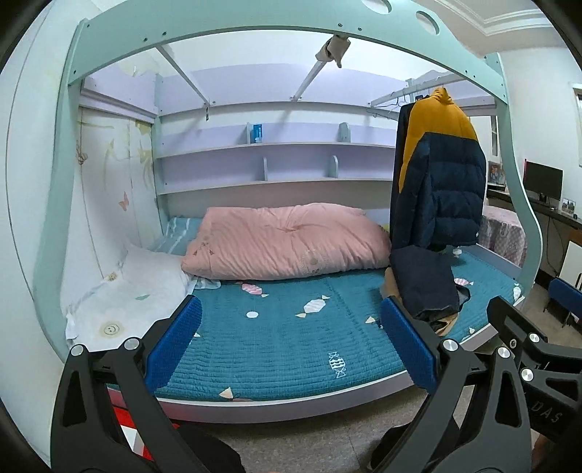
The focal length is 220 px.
The z-distance from the camera to the teal mattress located at x=276, y=338 is 26.0 inches.
Between the pink duvet located at x=287, y=243 and the spot at x=332, y=189, the one lying at greater depth is the spot at x=332, y=189.
The nearer to the camera, of the spot at x=437, y=196 and the white pillow located at x=127, y=302, is the white pillow located at x=127, y=302.
The spot at x=376, y=89 appears at a camera distance of 52.6 inches.
